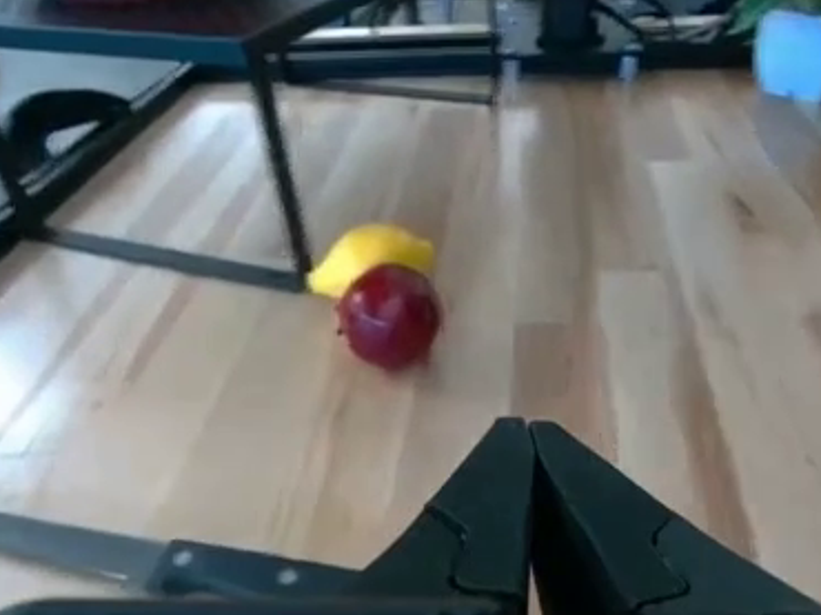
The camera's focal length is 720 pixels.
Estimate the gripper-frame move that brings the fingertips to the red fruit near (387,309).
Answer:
left 4.5 cm / down 4.2 cm / forward 21.2 cm
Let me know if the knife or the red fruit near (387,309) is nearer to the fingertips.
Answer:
knife
